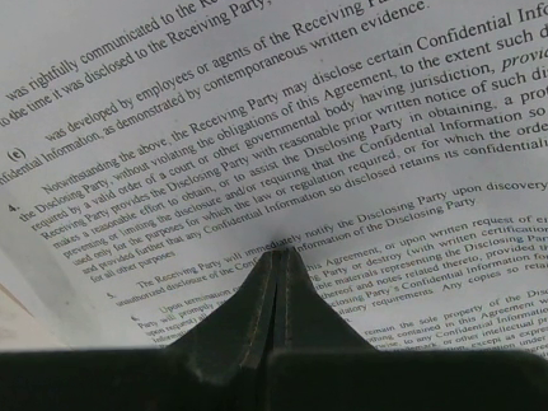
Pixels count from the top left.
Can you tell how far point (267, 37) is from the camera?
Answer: approximately 10.9 centimeters
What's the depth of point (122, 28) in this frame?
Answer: approximately 11.2 centimeters
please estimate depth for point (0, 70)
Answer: approximately 12.2 centimeters
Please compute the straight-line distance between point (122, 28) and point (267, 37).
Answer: approximately 3.2 centimeters
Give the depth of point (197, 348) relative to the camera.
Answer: approximately 7.9 centimeters
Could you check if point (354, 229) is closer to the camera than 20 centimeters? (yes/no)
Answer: yes
